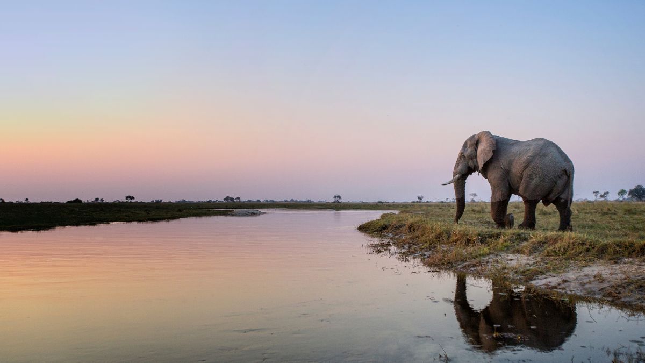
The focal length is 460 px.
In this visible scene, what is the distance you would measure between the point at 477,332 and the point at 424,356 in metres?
1.35

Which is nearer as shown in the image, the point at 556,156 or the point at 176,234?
the point at 556,156

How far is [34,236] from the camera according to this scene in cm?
2288

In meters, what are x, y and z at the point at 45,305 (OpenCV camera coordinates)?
(-4.90, 2.20, 8.09)

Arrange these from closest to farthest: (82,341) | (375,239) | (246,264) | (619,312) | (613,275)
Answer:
1. (82,341)
2. (619,312)
3. (613,275)
4. (246,264)
5. (375,239)

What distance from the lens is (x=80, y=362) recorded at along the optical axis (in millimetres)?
5191

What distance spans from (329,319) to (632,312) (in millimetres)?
4841

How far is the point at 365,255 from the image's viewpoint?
15.5m

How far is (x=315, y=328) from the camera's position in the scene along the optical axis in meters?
6.61

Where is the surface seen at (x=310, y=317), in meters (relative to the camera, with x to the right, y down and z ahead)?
(-0.18, 2.16, 7.30)

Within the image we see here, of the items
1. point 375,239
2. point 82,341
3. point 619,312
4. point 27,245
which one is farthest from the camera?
point 375,239

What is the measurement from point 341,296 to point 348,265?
4.15 metres

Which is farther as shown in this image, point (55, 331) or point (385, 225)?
point (385, 225)

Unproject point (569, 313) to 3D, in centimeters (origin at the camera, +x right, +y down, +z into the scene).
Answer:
(395, 211, 731)

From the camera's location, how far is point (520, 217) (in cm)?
2595

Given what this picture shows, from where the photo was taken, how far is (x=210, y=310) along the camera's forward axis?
25.3 ft

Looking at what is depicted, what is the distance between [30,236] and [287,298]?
20323 mm

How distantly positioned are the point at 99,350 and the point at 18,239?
784 inches

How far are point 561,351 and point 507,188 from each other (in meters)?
11.8

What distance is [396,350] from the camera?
5.69m

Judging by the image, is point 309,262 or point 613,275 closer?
point 613,275

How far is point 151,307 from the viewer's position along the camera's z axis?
25.8 feet

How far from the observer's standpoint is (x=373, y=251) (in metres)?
16.3
